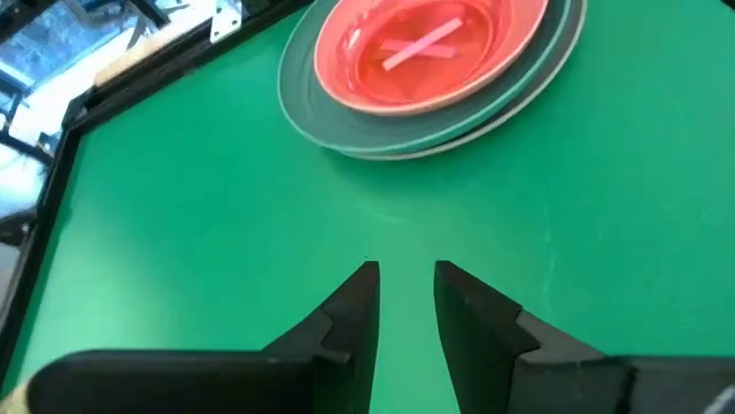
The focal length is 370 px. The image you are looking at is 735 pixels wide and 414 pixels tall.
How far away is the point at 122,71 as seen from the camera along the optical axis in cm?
56.4

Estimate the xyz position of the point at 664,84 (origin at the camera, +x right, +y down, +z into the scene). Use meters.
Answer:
(0.188, -0.081, 0.235)

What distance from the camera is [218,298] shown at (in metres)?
0.309

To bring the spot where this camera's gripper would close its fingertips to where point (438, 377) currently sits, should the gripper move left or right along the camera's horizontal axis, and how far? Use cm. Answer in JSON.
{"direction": "right", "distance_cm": 2.9}

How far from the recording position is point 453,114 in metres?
0.273

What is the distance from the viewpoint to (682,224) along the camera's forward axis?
0.199 meters

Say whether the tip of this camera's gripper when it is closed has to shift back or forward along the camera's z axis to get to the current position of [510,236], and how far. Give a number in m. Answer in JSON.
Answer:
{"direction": "forward", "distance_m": 0.125}

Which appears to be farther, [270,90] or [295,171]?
[270,90]

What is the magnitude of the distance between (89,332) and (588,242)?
0.436m

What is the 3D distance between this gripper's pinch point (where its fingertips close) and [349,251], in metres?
0.170

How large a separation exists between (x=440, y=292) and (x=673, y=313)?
163mm

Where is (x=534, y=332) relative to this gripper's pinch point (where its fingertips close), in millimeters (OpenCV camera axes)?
(19, 2, -45)

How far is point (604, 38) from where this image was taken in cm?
26.7

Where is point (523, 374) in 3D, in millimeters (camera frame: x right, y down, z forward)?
(23, 25, 56)

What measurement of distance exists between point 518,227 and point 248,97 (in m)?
0.325

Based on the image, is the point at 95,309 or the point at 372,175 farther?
the point at 95,309

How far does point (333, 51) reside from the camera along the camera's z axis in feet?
1.128

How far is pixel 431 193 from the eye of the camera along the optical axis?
270 millimetres

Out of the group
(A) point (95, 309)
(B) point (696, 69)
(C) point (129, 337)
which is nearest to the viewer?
(B) point (696, 69)

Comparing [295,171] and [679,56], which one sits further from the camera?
[295,171]

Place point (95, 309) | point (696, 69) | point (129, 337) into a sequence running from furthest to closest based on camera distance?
point (95, 309)
point (129, 337)
point (696, 69)

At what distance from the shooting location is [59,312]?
391mm

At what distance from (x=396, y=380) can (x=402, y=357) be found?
0.54 inches

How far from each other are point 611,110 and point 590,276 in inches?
4.47

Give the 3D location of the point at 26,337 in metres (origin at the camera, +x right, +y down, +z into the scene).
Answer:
(-0.369, 0.135, 0.395)

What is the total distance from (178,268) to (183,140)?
167mm

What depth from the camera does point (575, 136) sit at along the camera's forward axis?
24.4 cm
